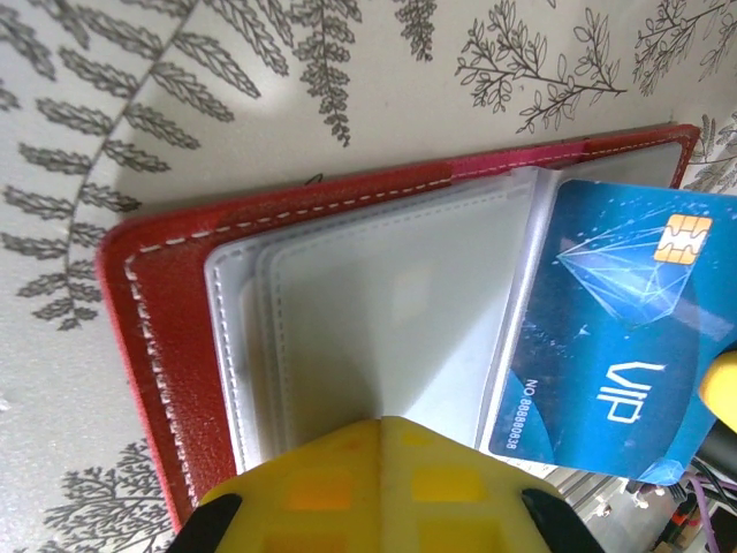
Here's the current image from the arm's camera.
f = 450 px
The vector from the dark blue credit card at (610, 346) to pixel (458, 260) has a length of 0.05 m.
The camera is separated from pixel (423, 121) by 0.08 m.
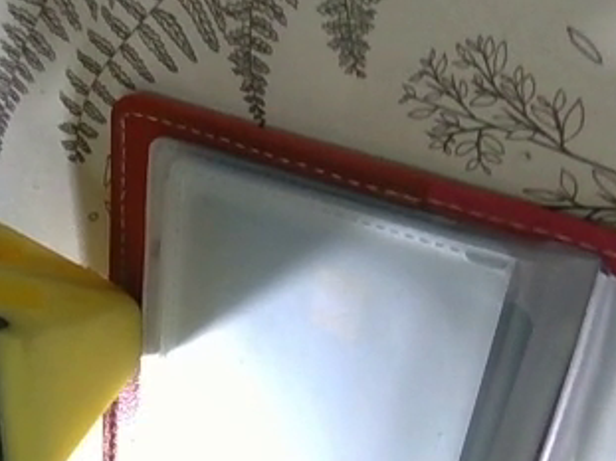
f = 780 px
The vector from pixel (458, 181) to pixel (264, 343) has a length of 0.04 m.
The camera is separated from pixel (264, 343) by 0.13 m.
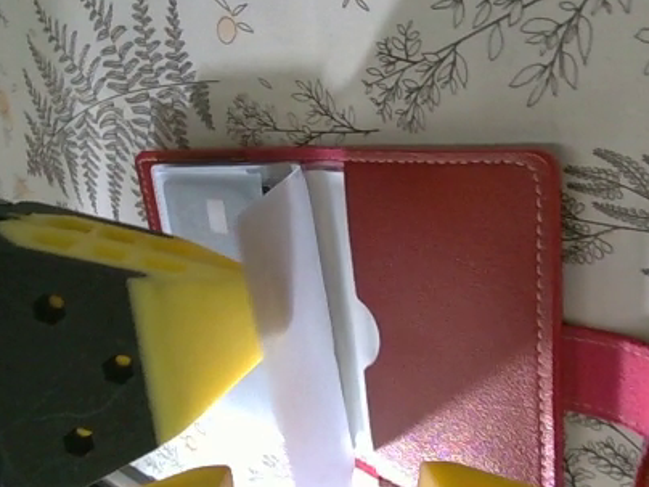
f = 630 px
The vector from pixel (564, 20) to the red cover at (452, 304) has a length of 0.07 m.
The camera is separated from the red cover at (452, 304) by 0.15 m.
